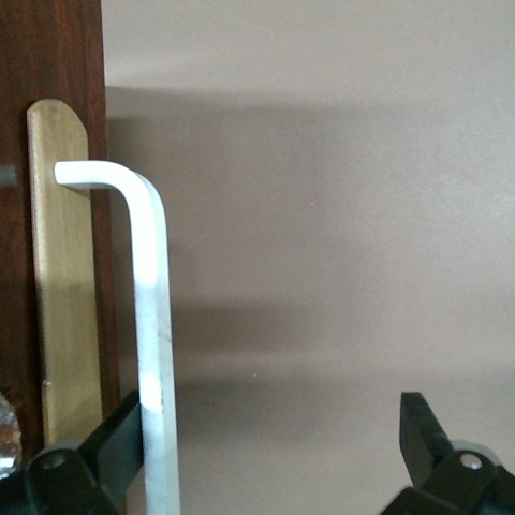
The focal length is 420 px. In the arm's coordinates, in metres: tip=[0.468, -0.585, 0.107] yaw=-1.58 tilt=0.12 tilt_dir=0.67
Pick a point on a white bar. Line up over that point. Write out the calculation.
White bar: pixel (76, 174)
Going straight down, the gripper lands at: (303, 355)
Gap right in the image ~ -0.060 m
Gap up in the image ~ 0.092 m
Image right, in the arm's axes = (cos(yaw), sin(yaw)) = (cos(-1.58), sin(-1.58)) = (-0.009, -1.000)
Image up, in the arm's axes = (-sin(yaw), cos(yaw)) = (1.000, -0.009)
Move = gap right * image right + gap up * image up = -0.060 * (-0.009, -1.000) + 0.092 * (1.000, -0.009) = (0.093, 0.059) m
Target = tip + move = (0.468, -0.585) + (0.093, 0.059) = (0.561, -0.526) m
Distance to move = sqrt(0.093**2 + 0.059**2) = 0.110 m
Lined up before moving (within 0.02 m)? 0.110 >= 0.02, so no
